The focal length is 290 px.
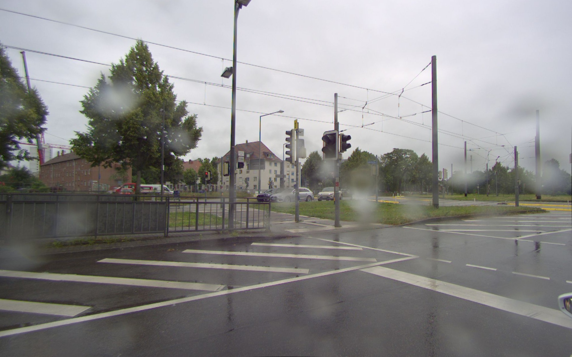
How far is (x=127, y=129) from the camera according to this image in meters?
24.4

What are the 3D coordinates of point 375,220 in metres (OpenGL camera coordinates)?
(3.36, -1.46, -11.24)

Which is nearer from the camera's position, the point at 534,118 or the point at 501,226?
the point at 501,226

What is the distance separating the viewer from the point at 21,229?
570 centimetres

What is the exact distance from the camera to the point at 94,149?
26.2m

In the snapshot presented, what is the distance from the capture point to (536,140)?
29311 mm

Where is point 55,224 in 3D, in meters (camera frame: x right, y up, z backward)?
(-4.74, -0.86, -5.99)

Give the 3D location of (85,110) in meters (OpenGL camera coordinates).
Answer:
(-18.18, 6.04, -26.27)

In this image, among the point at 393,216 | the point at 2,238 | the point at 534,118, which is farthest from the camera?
the point at 534,118

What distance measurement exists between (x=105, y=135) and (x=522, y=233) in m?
32.4

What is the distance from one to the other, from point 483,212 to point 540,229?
4.51 meters

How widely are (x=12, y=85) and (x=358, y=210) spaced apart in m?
26.9

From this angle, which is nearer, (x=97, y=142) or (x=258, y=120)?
(x=97, y=142)

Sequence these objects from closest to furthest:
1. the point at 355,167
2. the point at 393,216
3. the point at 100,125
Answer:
1. the point at 393,216
2. the point at 100,125
3. the point at 355,167

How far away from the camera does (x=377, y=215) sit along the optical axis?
459 inches

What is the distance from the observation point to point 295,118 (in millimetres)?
12145

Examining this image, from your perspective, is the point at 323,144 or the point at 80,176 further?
the point at 80,176

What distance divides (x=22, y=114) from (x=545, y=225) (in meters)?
32.7

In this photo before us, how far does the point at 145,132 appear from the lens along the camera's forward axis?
89.4 ft

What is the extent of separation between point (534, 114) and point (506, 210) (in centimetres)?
2181

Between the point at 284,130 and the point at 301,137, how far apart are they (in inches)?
37.7

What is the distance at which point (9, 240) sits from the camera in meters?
5.66

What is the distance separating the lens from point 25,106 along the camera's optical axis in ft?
77.6
